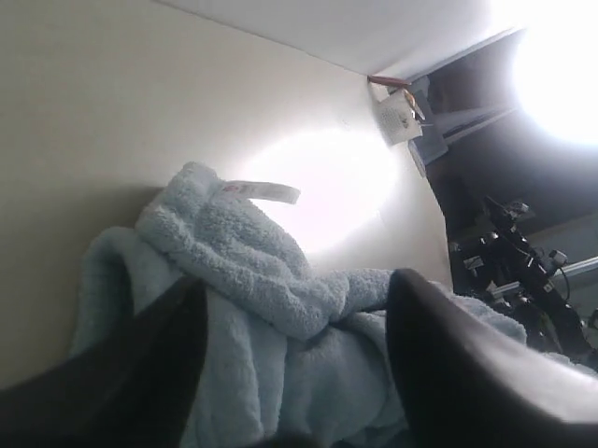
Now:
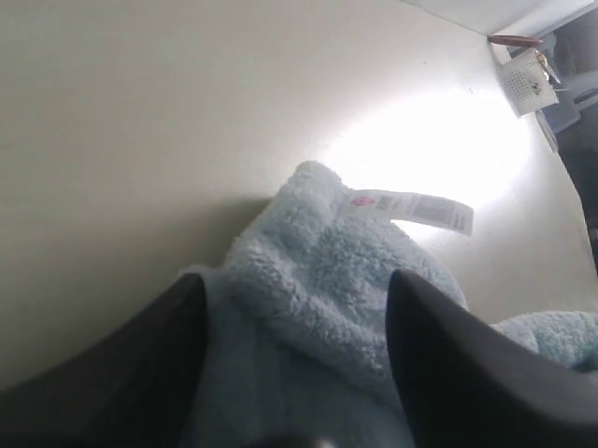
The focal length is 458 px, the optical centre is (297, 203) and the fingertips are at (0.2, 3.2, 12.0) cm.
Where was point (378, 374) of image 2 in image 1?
[239, 286]
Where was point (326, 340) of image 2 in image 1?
[207, 265]
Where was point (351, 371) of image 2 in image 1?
[222, 283]
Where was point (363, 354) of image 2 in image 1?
[230, 274]
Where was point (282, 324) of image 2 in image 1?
[180, 255]
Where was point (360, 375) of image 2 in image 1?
[227, 286]
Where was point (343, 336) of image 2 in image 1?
[218, 263]
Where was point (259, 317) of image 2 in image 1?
[165, 251]
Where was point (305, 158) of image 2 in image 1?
[191, 160]
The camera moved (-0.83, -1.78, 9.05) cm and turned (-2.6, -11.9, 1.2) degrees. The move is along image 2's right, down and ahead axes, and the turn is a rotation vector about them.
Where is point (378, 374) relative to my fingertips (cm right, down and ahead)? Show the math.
Match in image 1: (239, 286)
Lens distortion: small
Corrected for the turn = (239, 286) rotated by (2.6, 11.9, -1.2) degrees = (336, 265)
Disparity in y = 265 − 374 = -109 px
Pixels from centre = 265 − 203 = 62 px
Depth = (focal length × move down − pixels from centre × move ahead) / disparity = (458 × (-1.78) − 62 × 9.05) / (-109) = (-815.24 − 561.1) / (-109) = -1376.34 / (-109) = 12.6 cm
Right of the camera = (x − centre x) × depth / focal length = (378 − 297) × 12.6 / 458 = 2.2 cm
Down from the camera = (y − centre y) × depth / focal length = (374 − 203) × 12.6 / 458 = 4.7 cm
Offset = (right, down, depth) − fingertips = (2.2, 4.7, 12.6) − (0.2, 3.2, 12.0) = (2.0, 1.5, 0.6) cm
Between the fingers? maybe
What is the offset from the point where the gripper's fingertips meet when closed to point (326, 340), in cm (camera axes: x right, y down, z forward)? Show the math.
Match in image 1: (207, 265)
Lens distortion: small
Corrected for the turn = (207, 265) rotated by (2.6, 11.9, -1.2) degrees = (305, 244)
Disparity in y = 244 − 340 = -96 px
Pixels from centre = 244 − 203 = 41 px
Depth = (focal length × move down − pixels from centre × move ahead) / disparity = (458 × (-1.78) − 41 × 9.05) / (-96) = (-815.24 − 371.05) / (-96) = -1186.29 / (-96) = 12.4 cm
Right of the camera = (x − centre x) × depth / focal length = (326 − 297) × 12.4 / 458 = 0.8 cm
Down from the camera = (y − centre y) × depth / focal length = (340 − 203) × 12.4 / 458 = 3.7 cm
Offset = (right, down, depth) − fingertips = (0.8, 3.7, 12.4) − (0.2, 3.2, 12.0) = (0.6, 0.5, 0.4) cm
Between the fingers? yes
